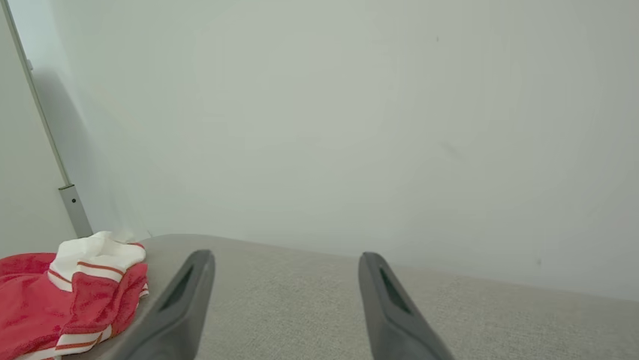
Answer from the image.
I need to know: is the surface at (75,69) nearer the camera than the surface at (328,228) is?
No.
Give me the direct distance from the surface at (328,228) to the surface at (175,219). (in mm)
487 mm.
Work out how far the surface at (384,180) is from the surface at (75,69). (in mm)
897 mm.
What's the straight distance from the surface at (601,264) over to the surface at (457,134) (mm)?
281 mm.
